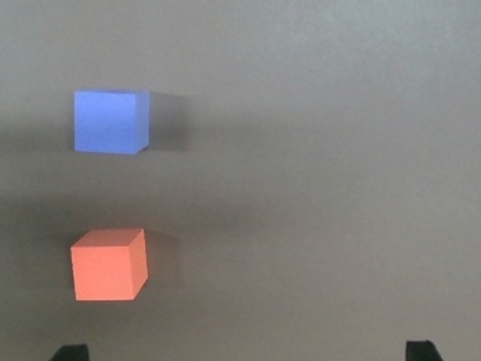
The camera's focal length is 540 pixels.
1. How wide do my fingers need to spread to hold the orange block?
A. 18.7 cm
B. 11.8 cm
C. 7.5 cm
C
